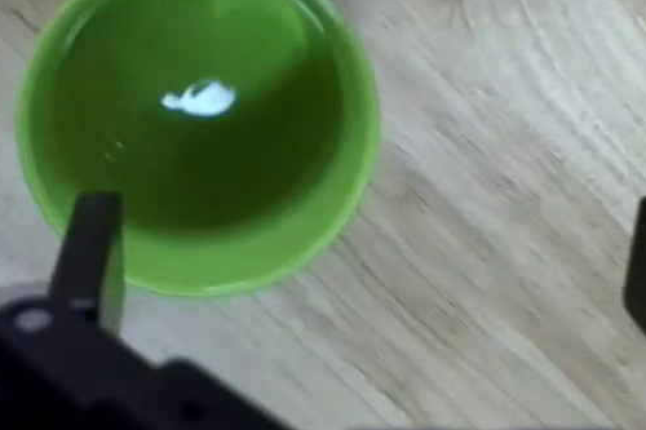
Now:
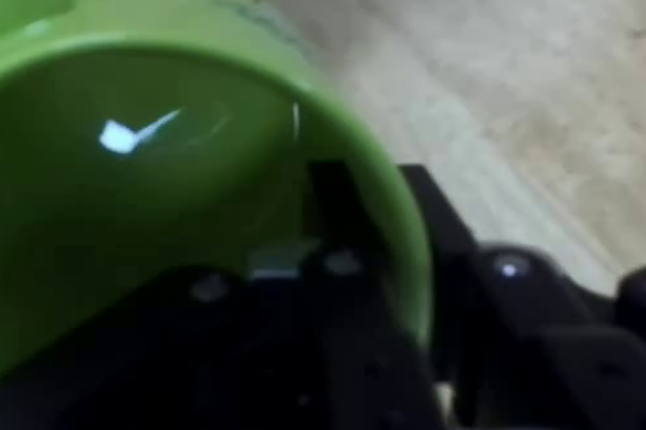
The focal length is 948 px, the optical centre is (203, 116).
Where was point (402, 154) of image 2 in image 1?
[546, 7]
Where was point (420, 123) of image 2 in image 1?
out of view
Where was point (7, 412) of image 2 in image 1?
on the gripper
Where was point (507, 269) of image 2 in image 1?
on the gripper
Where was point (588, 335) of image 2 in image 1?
on the gripper
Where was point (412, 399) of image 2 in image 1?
on the gripper
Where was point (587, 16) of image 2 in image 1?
out of view
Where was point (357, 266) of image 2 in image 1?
on the gripper
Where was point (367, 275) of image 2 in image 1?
on the gripper
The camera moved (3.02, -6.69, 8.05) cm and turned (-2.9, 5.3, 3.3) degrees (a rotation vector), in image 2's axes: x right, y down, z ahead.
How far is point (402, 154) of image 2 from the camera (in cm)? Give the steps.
Same point in image 1: (546, 7)
Lens distortion: small
Without the rotation = (546, 7) rotated by (2.9, -5.3, -3.3) degrees = (444, -55)
Parallax in y = -55 − 154 = -209 px
Pixels from centre = -55 − 116 = -171 px
Depth = (focal length × move down − pixels from centre × move ahead) / parallax = (948 × (-6.69) − (-171) × 8.05) / (-209) = (-6342.12 − (-1376.55)) / (-209) = -4965.57 / (-209) = 23.8 cm
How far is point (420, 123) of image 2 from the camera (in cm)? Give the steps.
Same point in image 1: out of view, so can't triangulate
Depth by eye ≈ 23.7 cm
